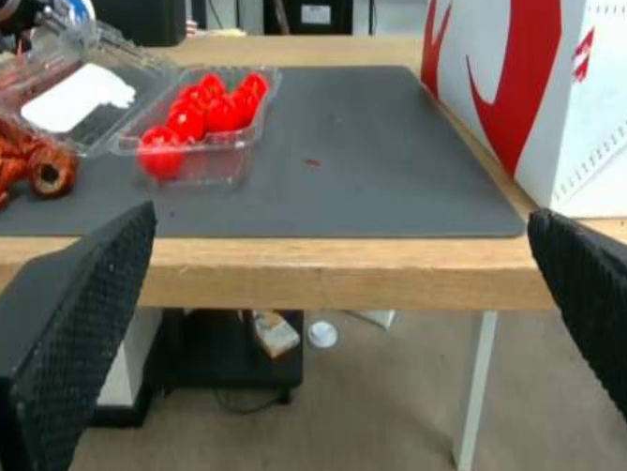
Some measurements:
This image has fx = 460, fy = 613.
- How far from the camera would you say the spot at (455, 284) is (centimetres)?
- 25.0cm
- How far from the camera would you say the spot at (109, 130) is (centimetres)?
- 34.8cm
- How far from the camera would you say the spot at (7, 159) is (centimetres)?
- 31.7cm
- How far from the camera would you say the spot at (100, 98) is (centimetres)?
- 38.4cm
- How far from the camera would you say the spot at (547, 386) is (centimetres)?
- 133.0cm
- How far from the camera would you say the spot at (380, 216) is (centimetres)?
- 29.0cm
